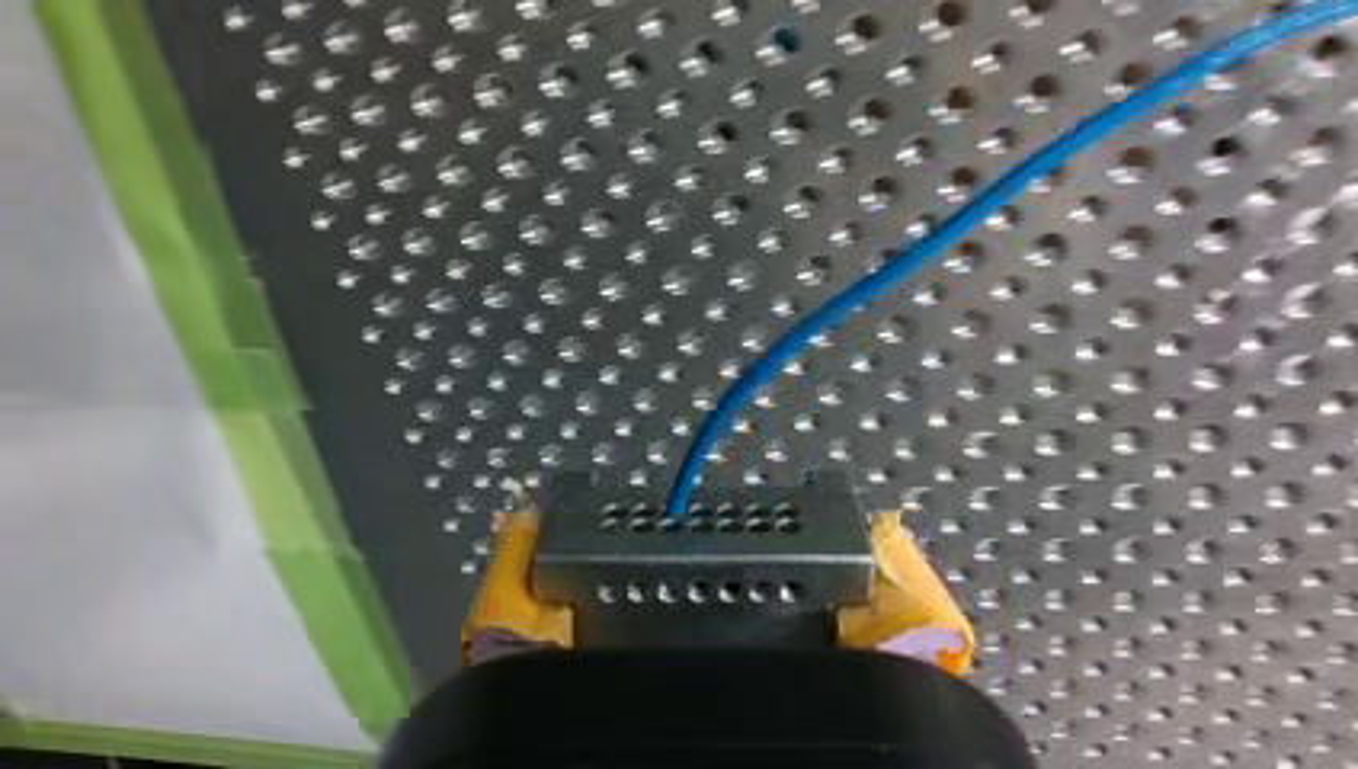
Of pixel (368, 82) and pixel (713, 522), pixel (368, 82) is lower.
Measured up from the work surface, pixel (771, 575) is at 16.5 cm.
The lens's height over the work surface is 25.0 cm.
